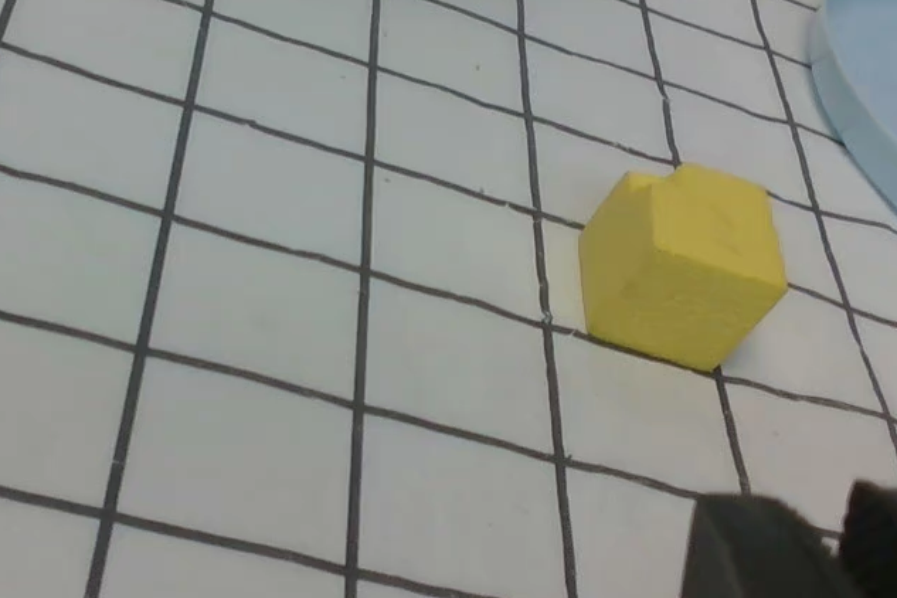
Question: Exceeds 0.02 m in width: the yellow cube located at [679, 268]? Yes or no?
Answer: yes

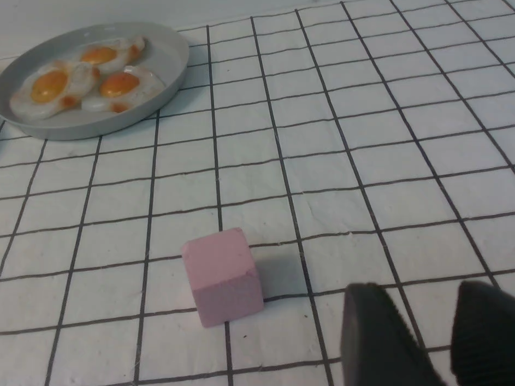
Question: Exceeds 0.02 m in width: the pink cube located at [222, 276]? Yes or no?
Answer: yes

